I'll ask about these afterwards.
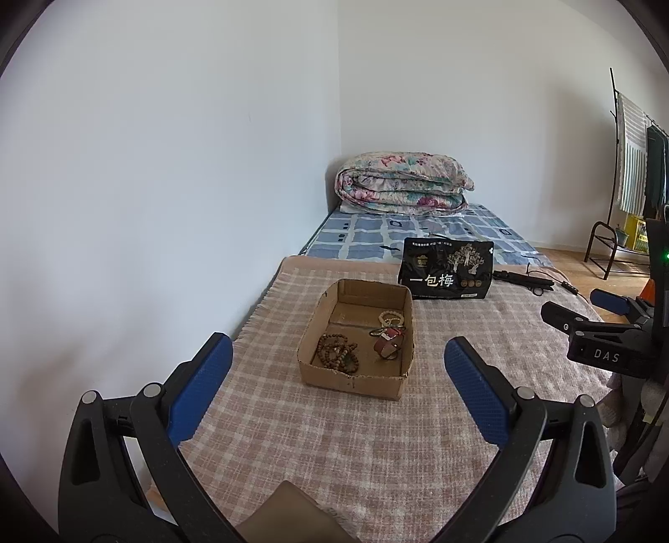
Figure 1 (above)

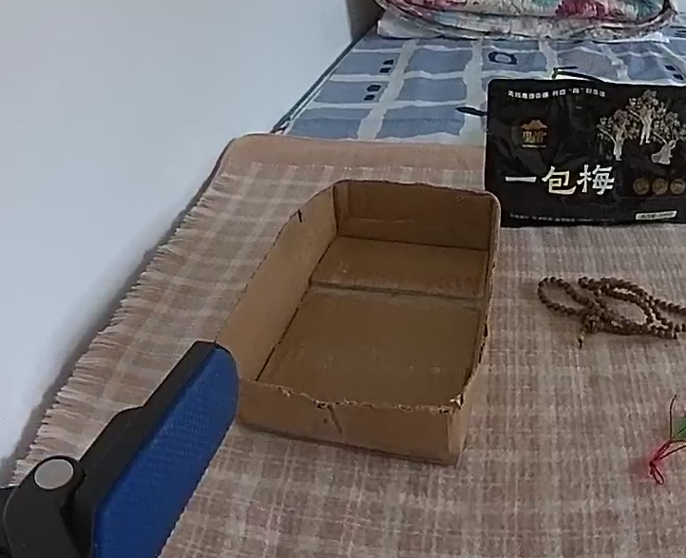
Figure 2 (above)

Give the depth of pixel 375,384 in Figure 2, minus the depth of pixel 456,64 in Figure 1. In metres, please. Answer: -0.820
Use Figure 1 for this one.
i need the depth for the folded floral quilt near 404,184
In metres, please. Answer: 1.269
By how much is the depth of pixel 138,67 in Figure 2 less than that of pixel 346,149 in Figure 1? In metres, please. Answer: 1.117
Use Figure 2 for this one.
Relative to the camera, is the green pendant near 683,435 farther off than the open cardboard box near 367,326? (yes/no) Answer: No
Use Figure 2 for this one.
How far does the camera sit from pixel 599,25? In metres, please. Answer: 1.138
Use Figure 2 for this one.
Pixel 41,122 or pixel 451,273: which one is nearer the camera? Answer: pixel 41,122
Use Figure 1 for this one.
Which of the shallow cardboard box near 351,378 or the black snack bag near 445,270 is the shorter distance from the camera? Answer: shallow cardboard box
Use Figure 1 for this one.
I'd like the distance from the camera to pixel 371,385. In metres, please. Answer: 0.342
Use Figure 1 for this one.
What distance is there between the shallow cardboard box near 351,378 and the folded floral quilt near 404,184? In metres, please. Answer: 1.144
